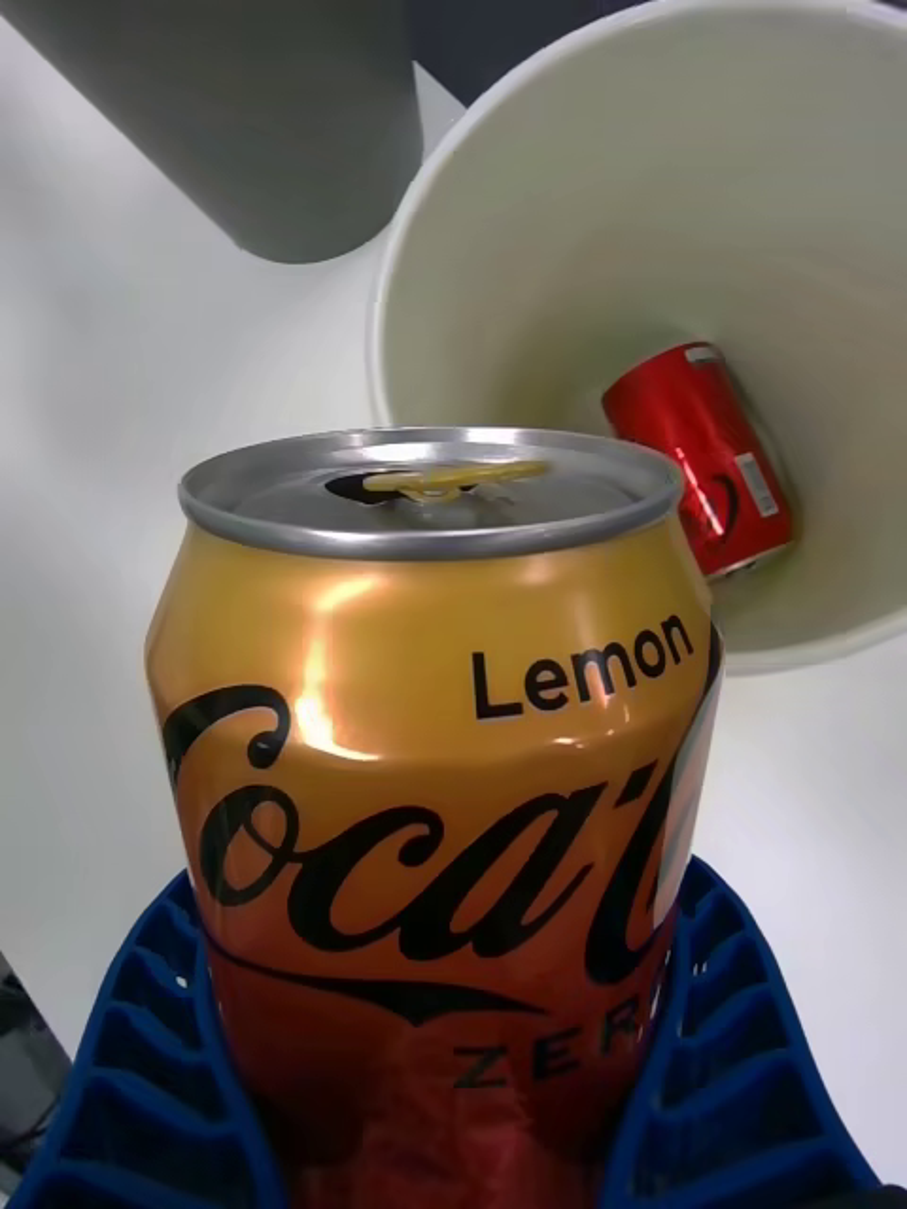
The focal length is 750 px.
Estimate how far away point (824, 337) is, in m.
0.33
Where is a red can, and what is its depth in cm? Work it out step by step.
Location: (703, 458)
Edge pixels: (647, 361), (769, 556)
Size in pixels = sqrt((769 - 647)^2 + (556 - 361)^2) = 230 px
Physical size ≈ 11.7 cm
Depth = focal length * physical size / size in pixels = 750 * 11.7 / 230 = 38.2 cm
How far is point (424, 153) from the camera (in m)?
0.50
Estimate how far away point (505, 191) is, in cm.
26.7
